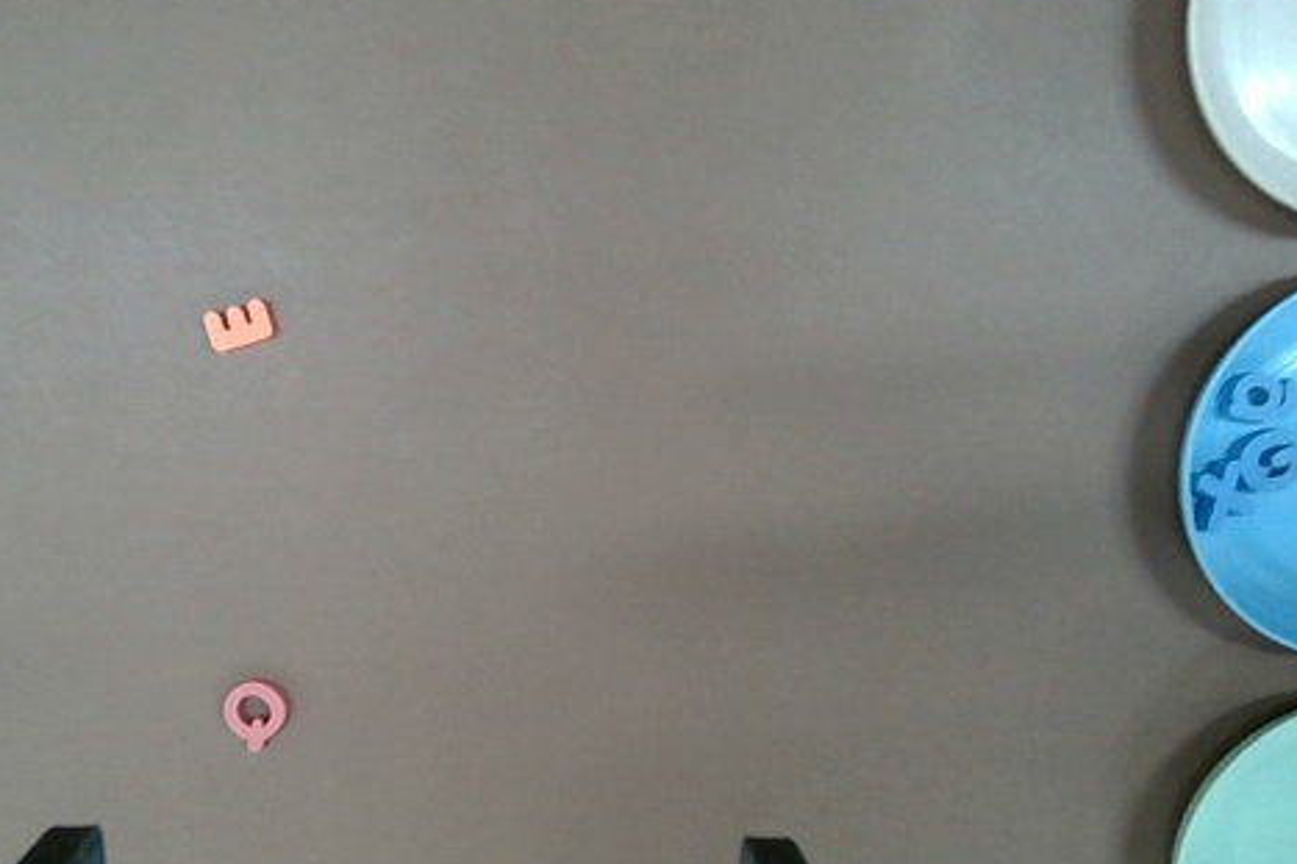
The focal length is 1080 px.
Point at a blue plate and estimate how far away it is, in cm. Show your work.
Pixel: (1276, 457)
Edges: (1276, 306), (1276, 640)
Apparent size = 640 - 306 = 334 px
Real size ≈ 16.6 cm
Distance from the camera = focal length · real size / apparent size = 1080 · 16.6 / 334 = 53.7 cm
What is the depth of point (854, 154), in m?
0.53
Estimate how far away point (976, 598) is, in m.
0.56
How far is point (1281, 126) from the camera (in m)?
0.51
